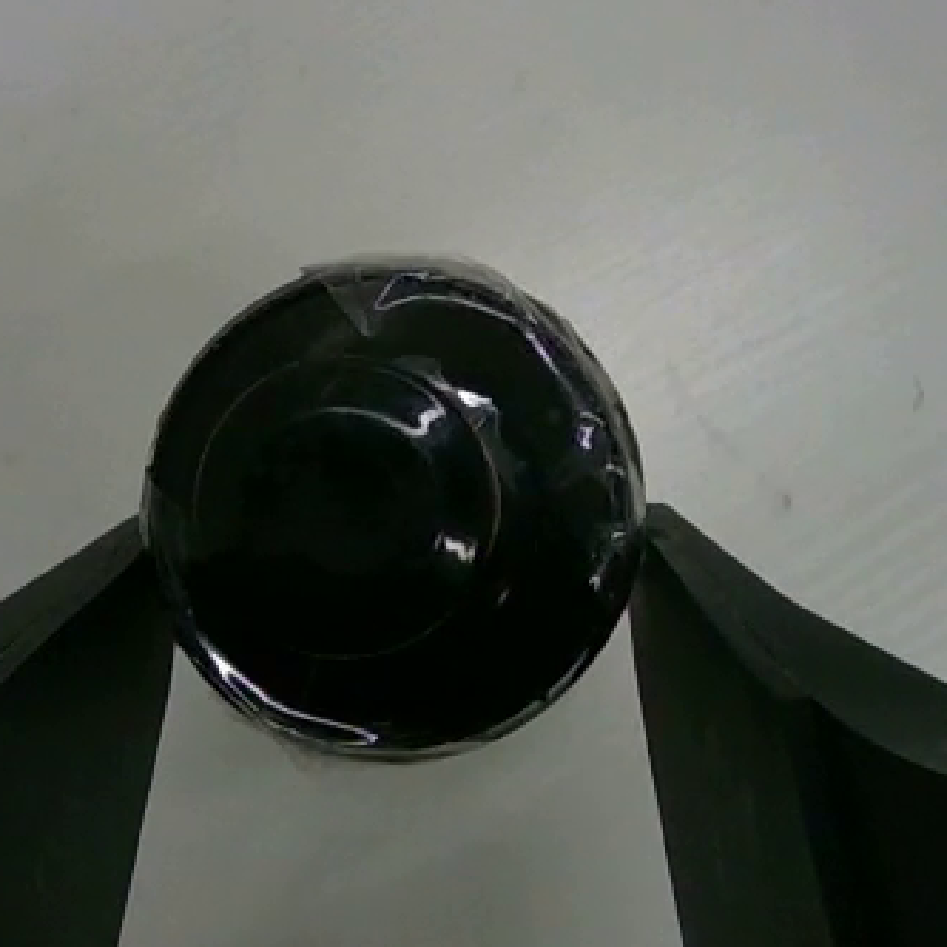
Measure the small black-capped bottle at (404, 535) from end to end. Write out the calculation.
Real span ≈ 5.5 cm
Opposite edges: (320, 267), (471, 744)
Span in pixels = √((471 − 320)² + (744 − 267)²) = 500 px
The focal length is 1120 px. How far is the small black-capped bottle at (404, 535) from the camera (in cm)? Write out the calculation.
Distance from the camera = focal length × real span / span in pixels = 1120 × 5.5 / 500 = 12.3 cm
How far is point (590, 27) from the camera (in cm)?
26.8
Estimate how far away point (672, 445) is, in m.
0.247
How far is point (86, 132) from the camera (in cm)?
26.9
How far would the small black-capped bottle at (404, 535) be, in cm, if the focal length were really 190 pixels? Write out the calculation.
Distance from the camera = focal length × real span / span in pixels = 190 × 5.5 / 500 = 2.1 cm
